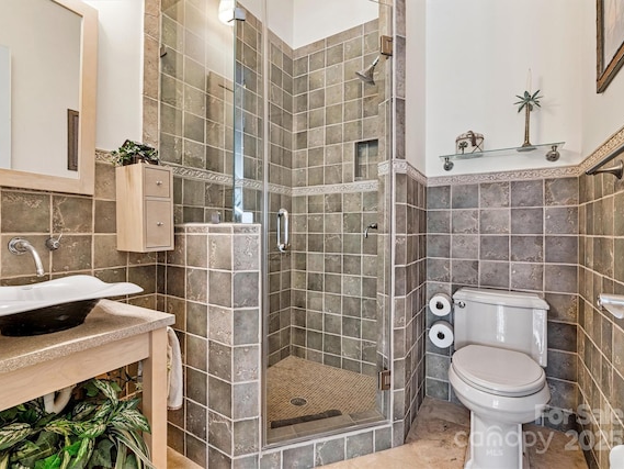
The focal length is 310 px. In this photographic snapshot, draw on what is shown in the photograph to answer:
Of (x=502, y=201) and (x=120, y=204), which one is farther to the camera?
(x=502, y=201)

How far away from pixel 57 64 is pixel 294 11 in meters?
1.67

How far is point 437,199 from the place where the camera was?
220 centimetres

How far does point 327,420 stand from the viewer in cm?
167

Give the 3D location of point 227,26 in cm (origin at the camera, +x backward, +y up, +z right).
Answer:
(-174, 117, -48)

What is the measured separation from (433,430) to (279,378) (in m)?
0.96

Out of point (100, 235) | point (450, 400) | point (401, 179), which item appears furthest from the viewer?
point (450, 400)

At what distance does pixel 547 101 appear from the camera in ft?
6.32

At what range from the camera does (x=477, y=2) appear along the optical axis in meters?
2.07

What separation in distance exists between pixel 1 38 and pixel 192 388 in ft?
5.43

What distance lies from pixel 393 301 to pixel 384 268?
188mm

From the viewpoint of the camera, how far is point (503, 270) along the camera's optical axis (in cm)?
201

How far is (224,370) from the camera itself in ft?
4.52

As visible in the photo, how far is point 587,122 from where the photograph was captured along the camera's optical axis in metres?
1.74

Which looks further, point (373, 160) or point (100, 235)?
point (373, 160)

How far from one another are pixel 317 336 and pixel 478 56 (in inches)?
87.7

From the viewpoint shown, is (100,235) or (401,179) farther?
(401,179)

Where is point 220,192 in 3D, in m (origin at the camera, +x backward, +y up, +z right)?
(-1.84, 0.25, -0.55)

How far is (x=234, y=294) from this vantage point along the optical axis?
136cm

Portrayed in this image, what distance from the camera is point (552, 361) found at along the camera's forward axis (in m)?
1.91

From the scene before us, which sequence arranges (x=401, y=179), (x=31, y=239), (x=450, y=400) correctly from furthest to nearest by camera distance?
(x=450, y=400) → (x=401, y=179) → (x=31, y=239)

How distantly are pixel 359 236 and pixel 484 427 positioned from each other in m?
1.26

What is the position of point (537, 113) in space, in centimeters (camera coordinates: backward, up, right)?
(-195, 73, 136)
